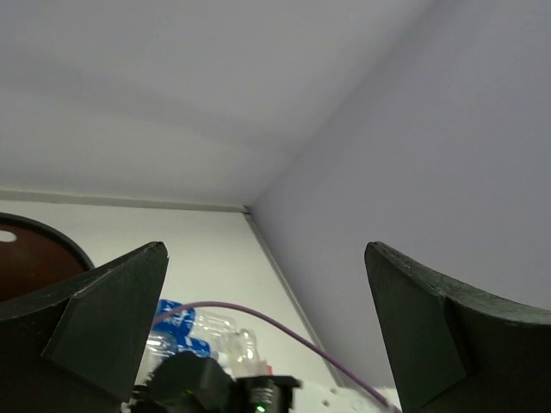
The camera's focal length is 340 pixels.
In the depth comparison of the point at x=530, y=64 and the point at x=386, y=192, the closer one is the point at x=530, y=64.
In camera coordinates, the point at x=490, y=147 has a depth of 0.721 m.
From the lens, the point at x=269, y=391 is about 0.388 m away.
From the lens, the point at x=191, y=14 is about 0.574 m away.
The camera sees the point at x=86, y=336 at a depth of 0.089 m.
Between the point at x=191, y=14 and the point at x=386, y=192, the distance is 0.594 m.
